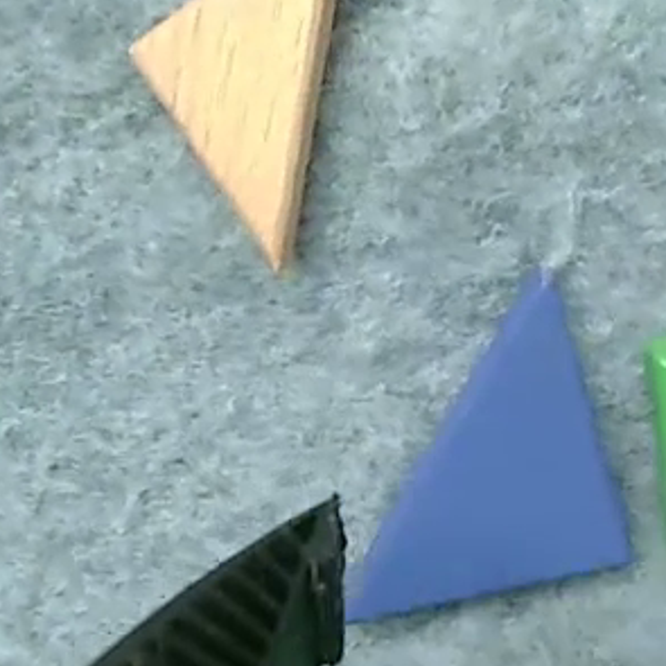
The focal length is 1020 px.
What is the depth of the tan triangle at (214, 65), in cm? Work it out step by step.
Real span ~ 2.5 cm
Edges: (131, 51), (318, 83)
Span in the image = sqrt((318 - 131)**2 + (83 - 51)**2) = 190 px
Distance = focal length * real span / span in the image = 1020 * 2.5 / 190 = 13.4 cm
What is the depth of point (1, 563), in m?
0.170
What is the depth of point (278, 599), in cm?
11.3
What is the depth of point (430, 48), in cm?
13.5
